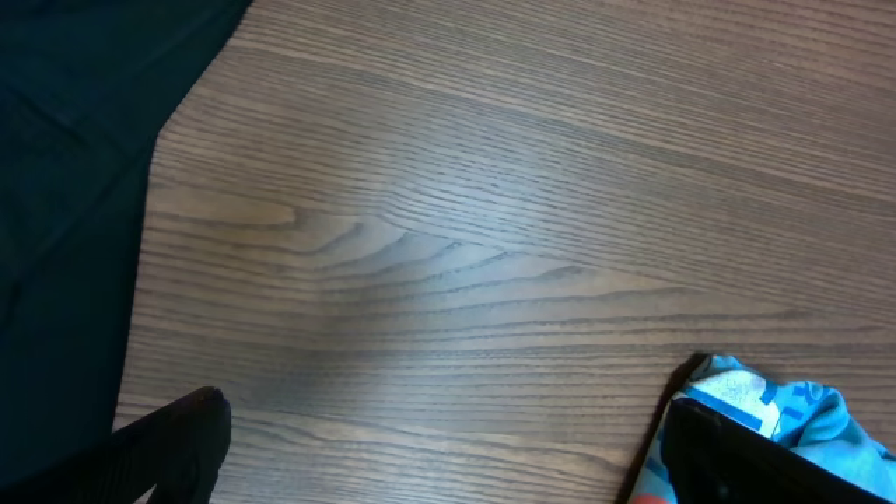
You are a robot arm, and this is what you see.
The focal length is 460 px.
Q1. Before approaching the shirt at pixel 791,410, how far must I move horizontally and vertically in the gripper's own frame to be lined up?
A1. 22.6cm to the right / 15.2cm down.

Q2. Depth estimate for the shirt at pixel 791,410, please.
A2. Roughly 29.7cm.

